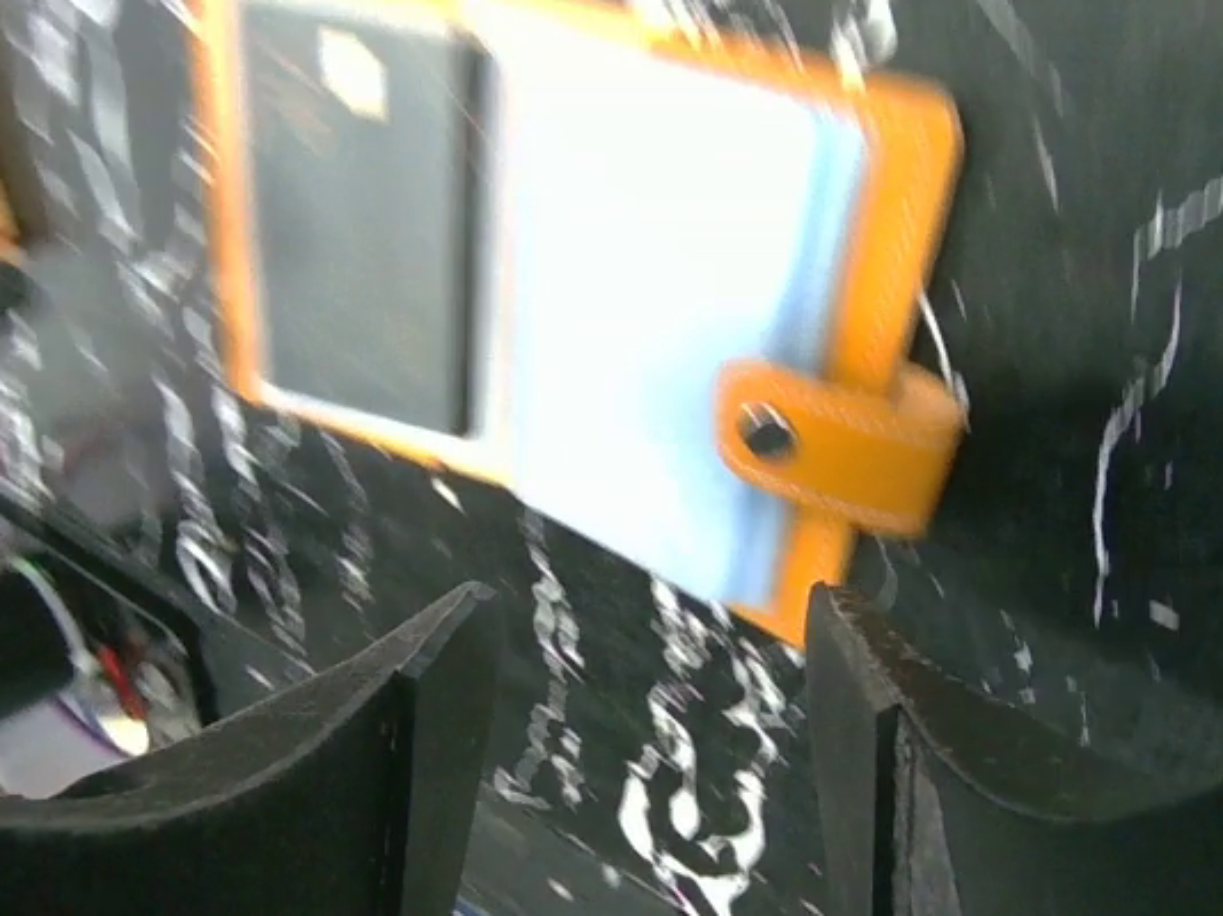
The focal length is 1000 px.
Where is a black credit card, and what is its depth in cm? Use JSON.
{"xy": [363, 85], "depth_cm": 18.5}
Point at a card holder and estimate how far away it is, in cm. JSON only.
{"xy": [699, 223], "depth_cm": 16.5}
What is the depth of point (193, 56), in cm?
24.7
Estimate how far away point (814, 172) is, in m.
0.150
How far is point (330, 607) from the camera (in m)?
0.311
